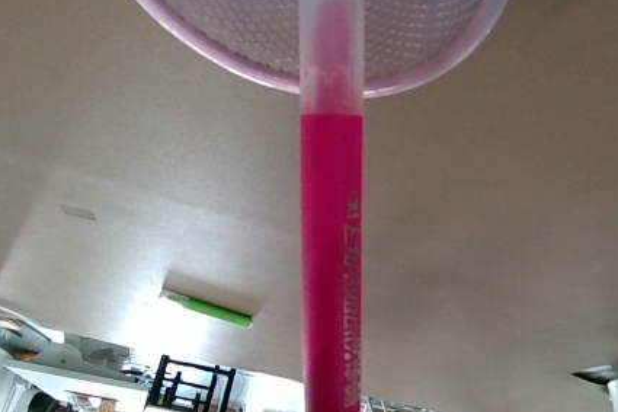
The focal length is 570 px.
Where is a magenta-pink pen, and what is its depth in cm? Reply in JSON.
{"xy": [333, 220], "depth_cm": 12.4}
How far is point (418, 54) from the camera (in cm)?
14.4
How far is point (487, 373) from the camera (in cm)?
86.9
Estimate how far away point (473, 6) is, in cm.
12.6
